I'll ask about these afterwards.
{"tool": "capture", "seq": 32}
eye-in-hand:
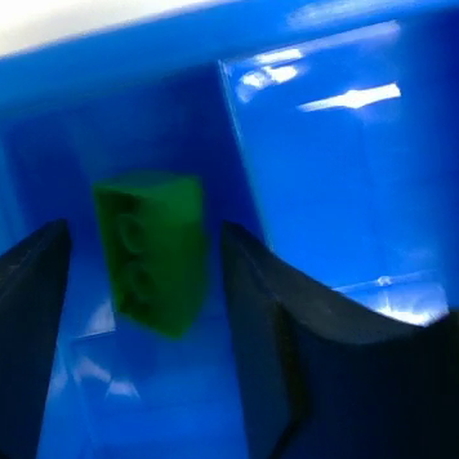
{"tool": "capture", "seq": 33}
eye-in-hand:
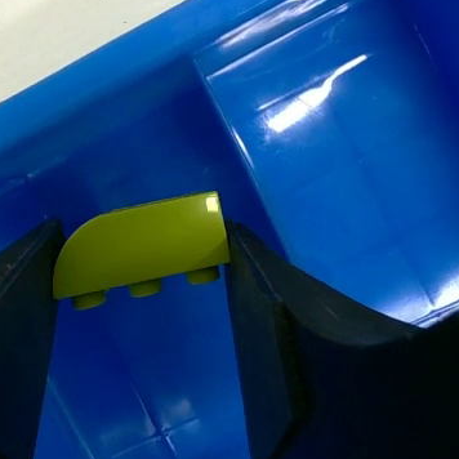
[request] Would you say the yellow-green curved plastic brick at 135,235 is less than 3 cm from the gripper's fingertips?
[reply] yep
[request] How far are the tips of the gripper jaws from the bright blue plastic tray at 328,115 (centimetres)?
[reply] 8.9 cm
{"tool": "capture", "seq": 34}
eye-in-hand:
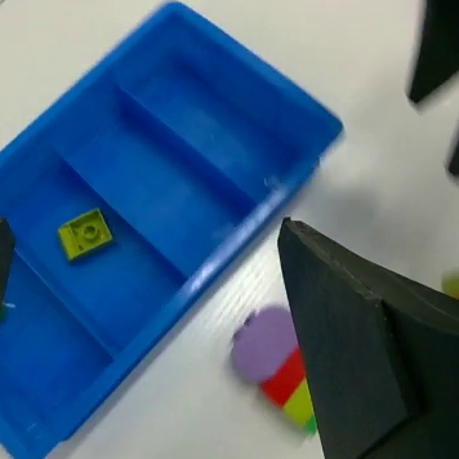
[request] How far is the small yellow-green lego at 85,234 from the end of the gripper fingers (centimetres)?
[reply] 31.7 cm
